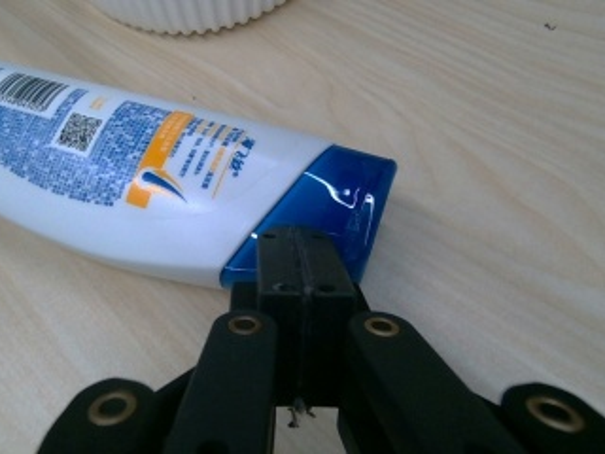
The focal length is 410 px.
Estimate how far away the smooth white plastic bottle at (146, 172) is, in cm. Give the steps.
True size ≈ 5.6 cm
Endpoints: (124, 268), (164, 100)
Apparent size = √((164 − 124)² + (268 − 100)²) = 173 px
Distance from the camera = focal length × true size / apparent size = 410 × 5.6 / 173 = 13.3 cm
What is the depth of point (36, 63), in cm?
20.9
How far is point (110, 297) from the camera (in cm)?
14.2
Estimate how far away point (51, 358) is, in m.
0.13
